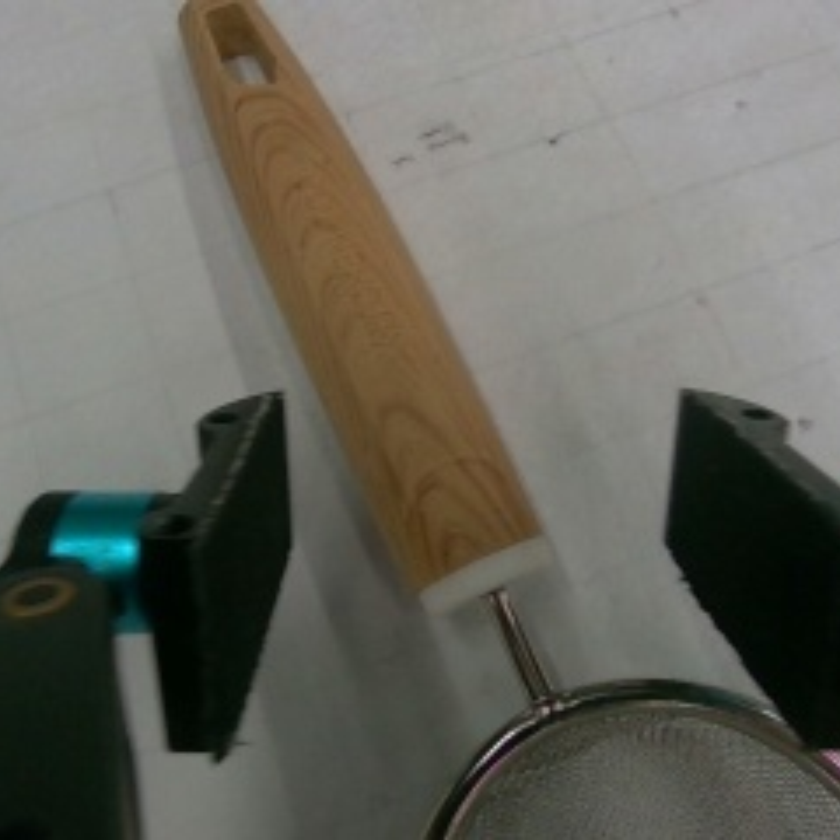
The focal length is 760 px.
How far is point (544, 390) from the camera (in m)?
0.13
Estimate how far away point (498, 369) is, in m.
0.13
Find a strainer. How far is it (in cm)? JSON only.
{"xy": [600, 771], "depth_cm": 9.2}
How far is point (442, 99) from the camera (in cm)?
14.8
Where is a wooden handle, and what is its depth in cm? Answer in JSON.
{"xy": [404, 407], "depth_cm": 10.9}
